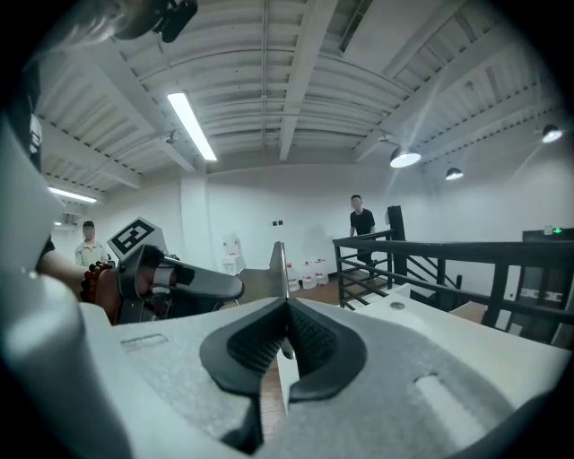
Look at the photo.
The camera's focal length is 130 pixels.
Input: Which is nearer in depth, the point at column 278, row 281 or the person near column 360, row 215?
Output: the point at column 278, row 281
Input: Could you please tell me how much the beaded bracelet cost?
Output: I'm sorry, but the photo doesn't show what the bracelet cost.
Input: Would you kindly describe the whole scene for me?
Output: This is a wide, fisheye view of a white-walled indoor space with exposed ceiling beams and several lights. Dark gripper jaws fill the lower foreground, with a hand holding a device that carries a black-and-white square marker on the left. A person in a dark top stands behind a black railing on the right, and another person in a light top is in the background on the left.
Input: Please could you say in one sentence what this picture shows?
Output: It shows a fisheye view past a gripper's dark jaws into a white room with a black railing and a few people.
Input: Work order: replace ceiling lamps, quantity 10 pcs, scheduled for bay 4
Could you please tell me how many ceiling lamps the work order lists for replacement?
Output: The work order lists 10 pcs.
